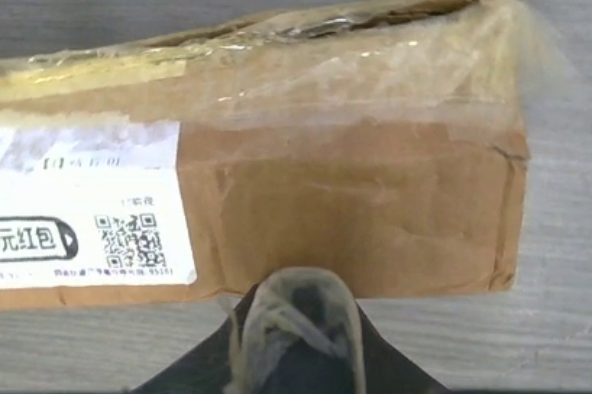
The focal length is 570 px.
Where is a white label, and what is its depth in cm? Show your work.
Location: (9, 209)
Edge pixels: (38, 130), (45, 285)
Apparent span = √((45 − 38)² + (285 − 130)²) = 155 px
Actual span ≈ 4.1 cm
Distance = focal length × actual span ÷ apparent span = 570 × 4.1 ÷ 155 = 15.1 cm
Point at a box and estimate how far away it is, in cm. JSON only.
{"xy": [343, 138], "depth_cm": 14.3}
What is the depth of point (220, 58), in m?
0.150
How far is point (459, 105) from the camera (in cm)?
14.5
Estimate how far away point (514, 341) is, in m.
0.220
